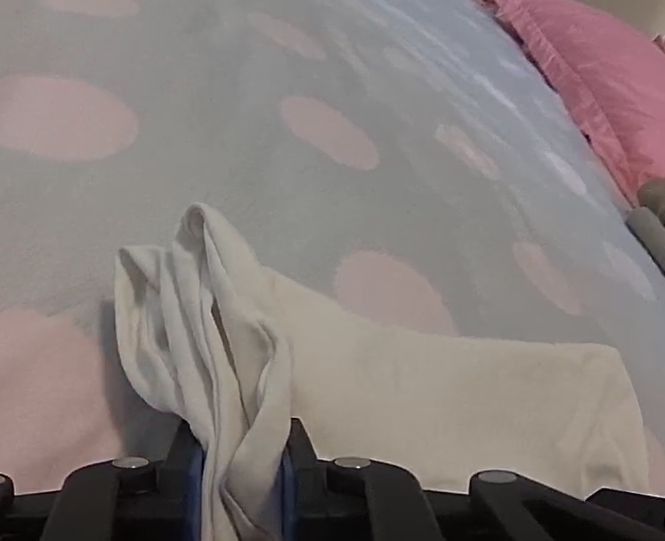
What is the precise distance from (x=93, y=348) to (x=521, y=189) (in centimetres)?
42.6

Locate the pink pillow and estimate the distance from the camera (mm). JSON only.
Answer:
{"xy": [625, 92], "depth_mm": 964}

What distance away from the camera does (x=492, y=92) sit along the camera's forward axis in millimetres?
754

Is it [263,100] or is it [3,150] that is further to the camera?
[263,100]

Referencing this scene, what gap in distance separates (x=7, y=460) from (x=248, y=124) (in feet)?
0.793

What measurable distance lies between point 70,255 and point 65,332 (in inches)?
1.36

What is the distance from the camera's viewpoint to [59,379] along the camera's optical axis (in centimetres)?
17.4

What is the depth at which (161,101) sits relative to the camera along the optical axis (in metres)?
0.320

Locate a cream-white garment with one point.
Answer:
(456, 394)

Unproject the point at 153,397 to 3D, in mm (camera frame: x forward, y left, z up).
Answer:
(164, 45, -32)

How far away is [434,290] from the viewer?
0.329 metres

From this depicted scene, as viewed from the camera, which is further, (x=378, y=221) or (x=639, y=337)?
(x=639, y=337)

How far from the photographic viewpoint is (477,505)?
9.5cm

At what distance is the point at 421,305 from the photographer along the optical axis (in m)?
0.313

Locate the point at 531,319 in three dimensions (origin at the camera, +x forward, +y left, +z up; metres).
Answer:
(0.370, -0.114, -0.027)

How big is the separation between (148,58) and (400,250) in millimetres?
171

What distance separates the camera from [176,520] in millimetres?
93

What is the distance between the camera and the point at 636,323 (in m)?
0.475

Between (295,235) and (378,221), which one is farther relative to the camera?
(378,221)
